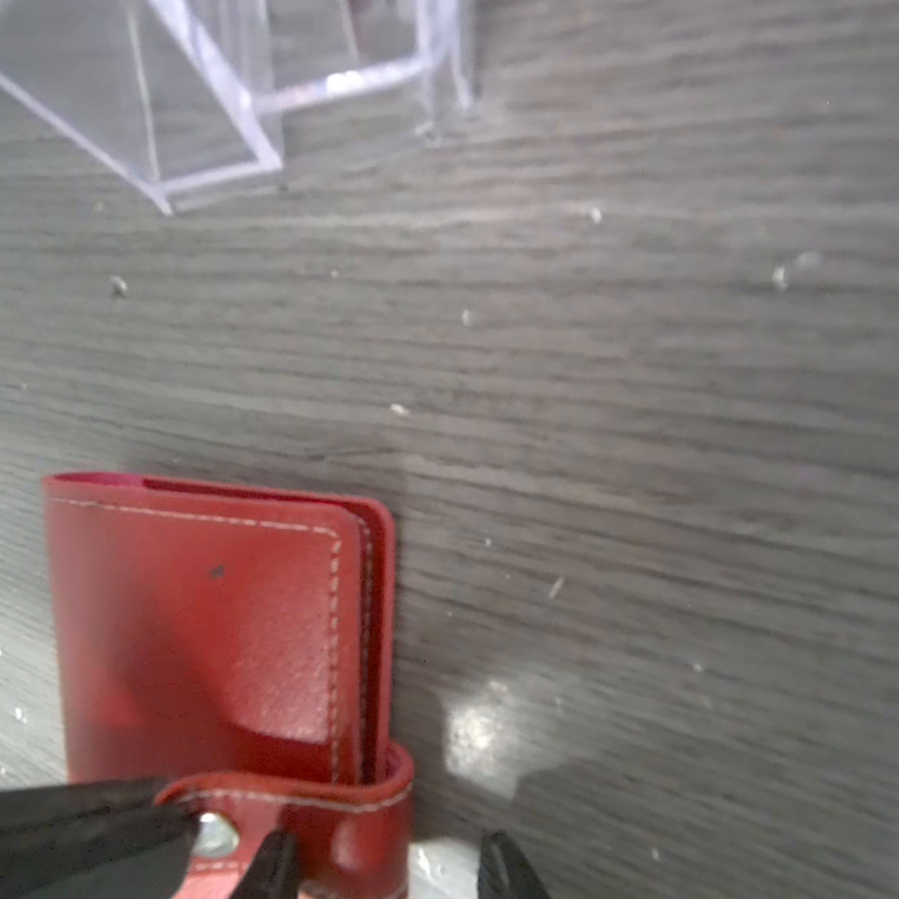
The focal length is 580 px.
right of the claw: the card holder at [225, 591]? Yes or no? no
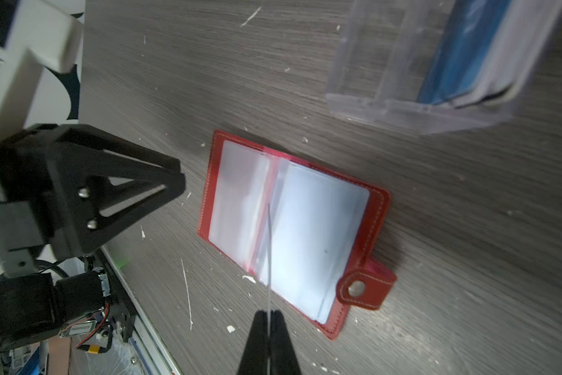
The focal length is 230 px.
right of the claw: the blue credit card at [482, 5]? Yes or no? yes
